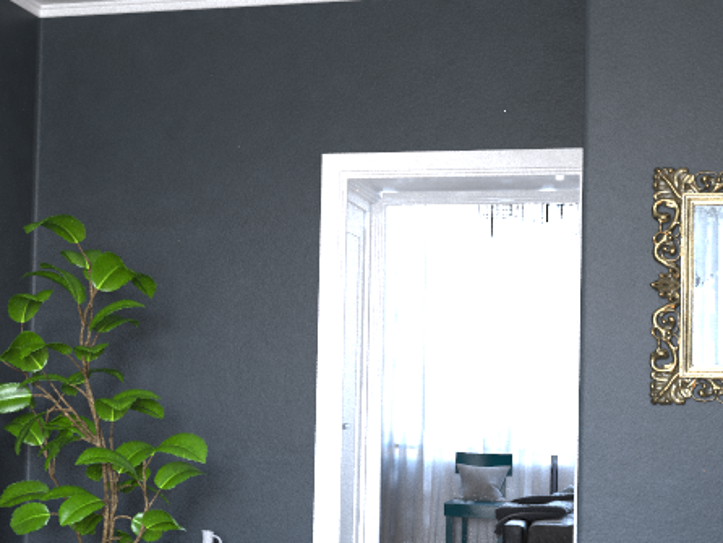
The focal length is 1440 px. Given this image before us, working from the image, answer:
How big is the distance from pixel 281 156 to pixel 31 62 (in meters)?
1.26

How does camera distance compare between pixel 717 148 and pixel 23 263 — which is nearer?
pixel 717 148

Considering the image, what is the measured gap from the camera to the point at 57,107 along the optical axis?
654 centimetres

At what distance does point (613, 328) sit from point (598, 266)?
21 cm

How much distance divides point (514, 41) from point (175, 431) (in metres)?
2.22

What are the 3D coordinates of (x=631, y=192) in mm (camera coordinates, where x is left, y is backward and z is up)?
(-880, -4888, 259)

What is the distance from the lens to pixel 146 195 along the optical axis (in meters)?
6.42

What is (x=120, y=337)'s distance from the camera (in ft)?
21.0

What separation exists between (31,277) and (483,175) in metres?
2.09

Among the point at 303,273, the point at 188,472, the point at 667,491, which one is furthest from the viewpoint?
the point at 303,273

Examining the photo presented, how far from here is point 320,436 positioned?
6.14 m

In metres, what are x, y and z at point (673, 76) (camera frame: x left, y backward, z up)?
(-1.01, -4.89, 0.63)

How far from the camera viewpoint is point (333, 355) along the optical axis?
6.16 metres

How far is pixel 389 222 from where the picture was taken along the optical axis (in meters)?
10.9

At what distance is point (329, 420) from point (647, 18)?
2.19 metres

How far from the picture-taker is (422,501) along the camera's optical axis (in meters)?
10.6

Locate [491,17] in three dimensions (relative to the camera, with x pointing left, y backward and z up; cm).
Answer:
(-54, -618, 107)

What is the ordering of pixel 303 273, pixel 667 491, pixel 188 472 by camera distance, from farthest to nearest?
1. pixel 303 273
2. pixel 188 472
3. pixel 667 491

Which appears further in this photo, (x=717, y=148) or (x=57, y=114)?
(x=57, y=114)

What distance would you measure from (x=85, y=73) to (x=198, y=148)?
0.66 metres

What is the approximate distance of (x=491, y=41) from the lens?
6.17 metres

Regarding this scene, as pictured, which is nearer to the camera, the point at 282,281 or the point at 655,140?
the point at 655,140

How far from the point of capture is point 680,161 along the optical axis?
4867mm
